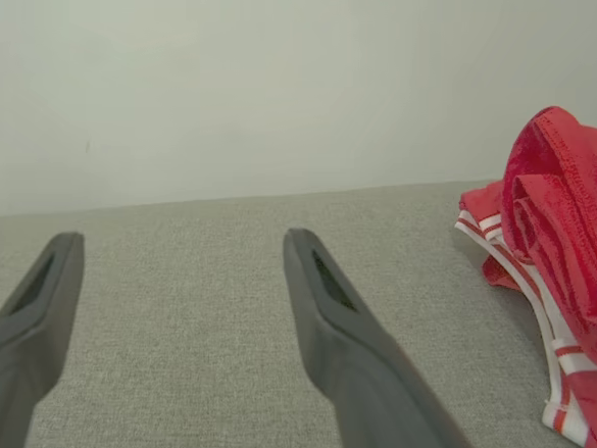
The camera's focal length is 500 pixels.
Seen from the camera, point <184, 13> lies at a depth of 53.7cm.
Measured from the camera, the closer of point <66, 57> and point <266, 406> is point <266, 406>.
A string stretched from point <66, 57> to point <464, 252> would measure 46.2cm.
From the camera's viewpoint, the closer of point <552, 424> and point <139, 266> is point <552, 424>.
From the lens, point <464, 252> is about 36.2cm away.
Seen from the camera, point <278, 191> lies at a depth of 64.6cm.
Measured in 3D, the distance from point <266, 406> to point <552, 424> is 12.3cm.
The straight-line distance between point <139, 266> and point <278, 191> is 32.8cm.
